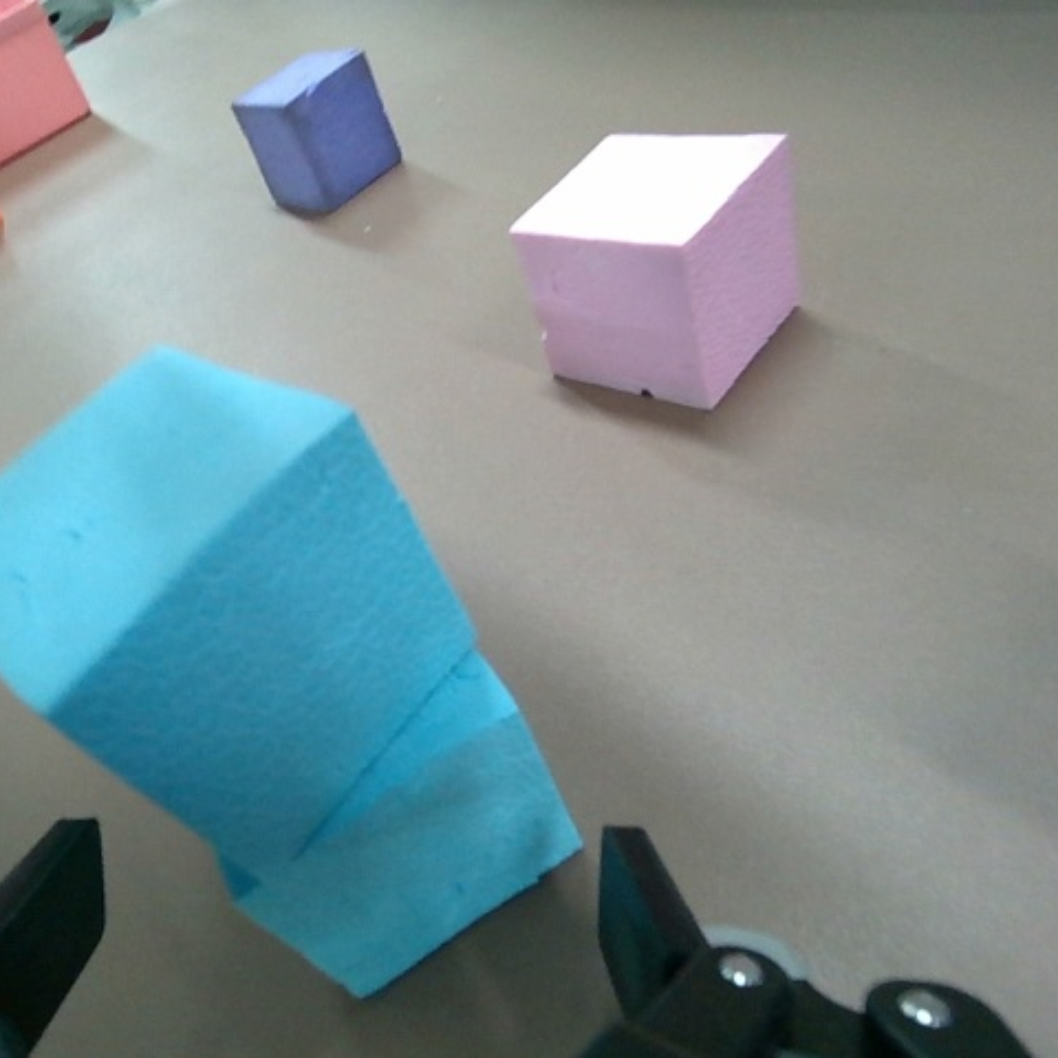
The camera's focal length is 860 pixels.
Quick one: is the blue block at (314, 122) under 4 inches wide? Answer yes or no.
=> yes
